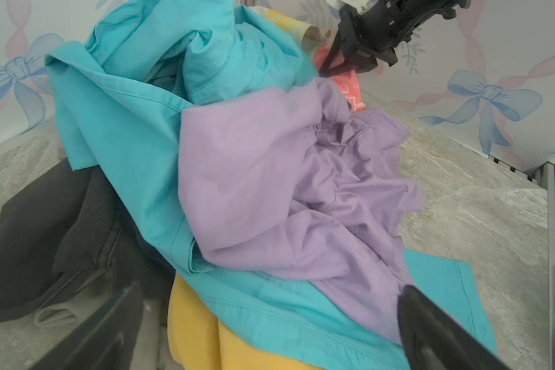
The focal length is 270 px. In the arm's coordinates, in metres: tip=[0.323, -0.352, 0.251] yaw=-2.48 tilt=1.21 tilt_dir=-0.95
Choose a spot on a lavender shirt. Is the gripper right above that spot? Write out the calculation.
Lavender shirt: pixel (265, 170)
Where the gripper would land: (248, 360)
Error right in the picture: about 0.009 m
Error up in the picture: about 0.131 m
Picture right, in the arm's axes = (cos(yaw), sin(yaw)) = (cos(-2.48), sin(-2.48)) = (-0.789, -0.614)
Picture up, in the arm's axes = (-sin(yaw), cos(yaw)) = (0.614, -0.789)
Move = error right * picture right + error up * picture up = 0.009 * (-0.789, -0.614) + 0.131 * (0.614, -0.789) = (0.073, -0.109) m
New position = tip + move = (0.323, -0.352) + (0.073, -0.109) = (0.396, -0.461) m
Length of the move = sqrt(0.073^2 + (-0.109)^2) = 0.131 m
Lined up (within 0.02 m)? 0.131 >= 0.02, so no
